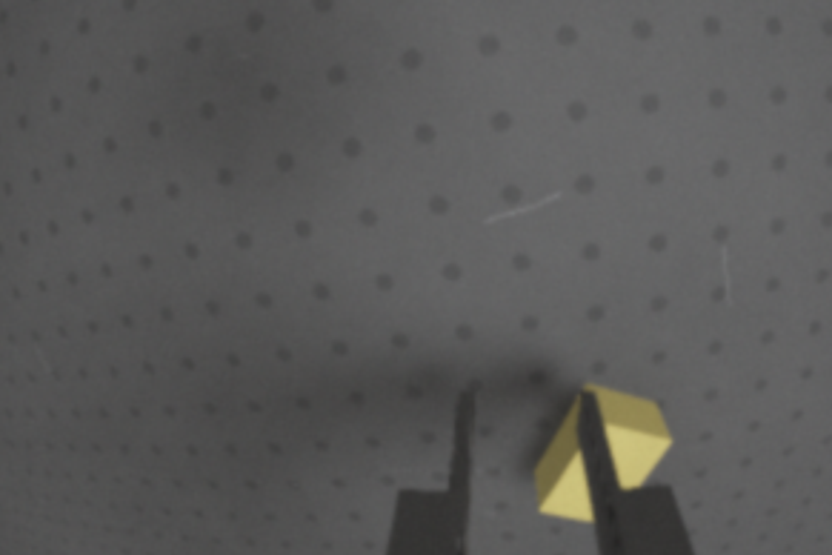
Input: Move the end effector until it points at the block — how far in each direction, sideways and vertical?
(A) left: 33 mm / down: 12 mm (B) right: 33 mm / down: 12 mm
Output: B
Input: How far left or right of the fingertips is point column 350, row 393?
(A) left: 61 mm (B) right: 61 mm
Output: A
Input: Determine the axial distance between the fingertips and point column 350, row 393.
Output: 19 mm.
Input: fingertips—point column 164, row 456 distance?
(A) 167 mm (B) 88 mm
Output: A
